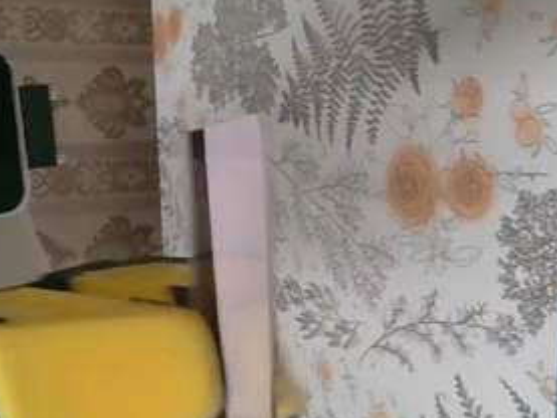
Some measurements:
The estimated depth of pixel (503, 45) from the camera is 0.327 m.
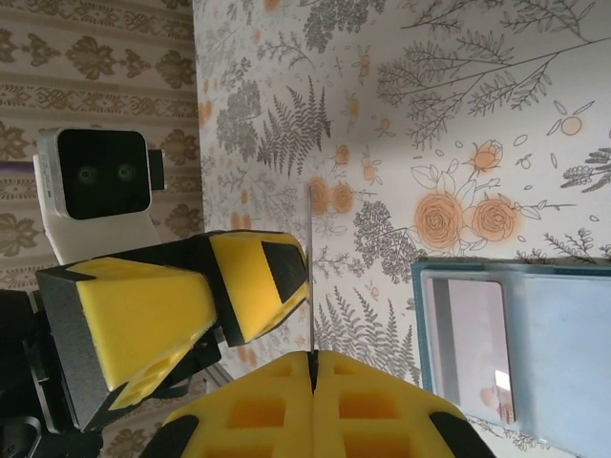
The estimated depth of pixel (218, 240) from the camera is 0.182 m.
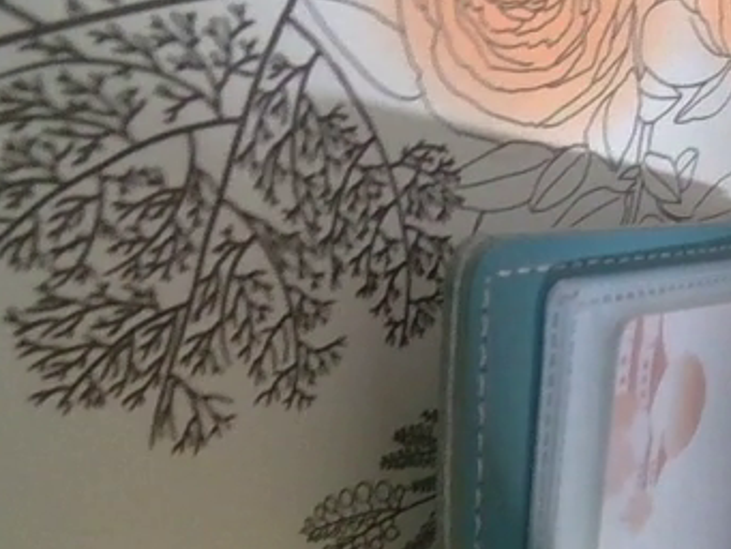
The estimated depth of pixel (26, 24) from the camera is 0.077 m.
